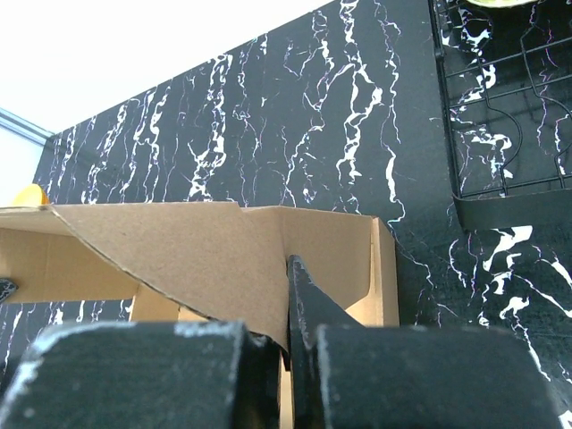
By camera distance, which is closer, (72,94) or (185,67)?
(185,67)

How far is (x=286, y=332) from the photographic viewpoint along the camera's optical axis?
0.08 m

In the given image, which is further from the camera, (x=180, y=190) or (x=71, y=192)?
(x=71, y=192)

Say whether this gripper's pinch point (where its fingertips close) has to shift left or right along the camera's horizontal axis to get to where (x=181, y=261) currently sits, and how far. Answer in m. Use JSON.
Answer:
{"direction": "left", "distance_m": 0.023}

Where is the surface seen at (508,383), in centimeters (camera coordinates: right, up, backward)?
(1.9, -1.4, -3.0)

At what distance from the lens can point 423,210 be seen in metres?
0.32

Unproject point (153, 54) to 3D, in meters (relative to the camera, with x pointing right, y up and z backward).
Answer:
(-0.235, 0.282, -0.598)

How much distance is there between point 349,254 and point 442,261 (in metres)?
0.12

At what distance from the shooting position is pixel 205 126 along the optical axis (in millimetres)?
515

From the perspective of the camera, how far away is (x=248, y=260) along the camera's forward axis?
0.10m

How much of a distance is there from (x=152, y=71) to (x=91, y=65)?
111 mm

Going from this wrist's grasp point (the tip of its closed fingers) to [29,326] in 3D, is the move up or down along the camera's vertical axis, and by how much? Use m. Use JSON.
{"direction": "down", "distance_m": 0.157}

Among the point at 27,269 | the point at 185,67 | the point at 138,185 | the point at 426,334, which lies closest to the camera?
the point at 426,334

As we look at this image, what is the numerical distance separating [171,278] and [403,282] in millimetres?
262

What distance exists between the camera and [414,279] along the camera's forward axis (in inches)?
11.76

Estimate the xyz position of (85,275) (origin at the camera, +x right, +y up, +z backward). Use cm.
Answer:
(-18.1, -5.1, -30.7)

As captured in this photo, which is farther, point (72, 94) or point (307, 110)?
point (72, 94)

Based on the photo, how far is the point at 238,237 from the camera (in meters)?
0.10

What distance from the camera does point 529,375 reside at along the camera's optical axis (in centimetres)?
3.0

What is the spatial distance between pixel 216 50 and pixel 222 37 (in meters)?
0.02

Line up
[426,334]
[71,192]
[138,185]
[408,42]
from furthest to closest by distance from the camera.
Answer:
[71,192]
[138,185]
[408,42]
[426,334]

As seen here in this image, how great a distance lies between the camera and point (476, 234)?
0.941 ft

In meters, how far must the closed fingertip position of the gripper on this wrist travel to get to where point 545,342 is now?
0.21

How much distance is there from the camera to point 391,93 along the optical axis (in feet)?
1.23

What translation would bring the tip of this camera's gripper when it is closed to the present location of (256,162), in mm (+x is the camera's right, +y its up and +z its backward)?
(-40, 90, -290)

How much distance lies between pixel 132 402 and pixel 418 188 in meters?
0.33
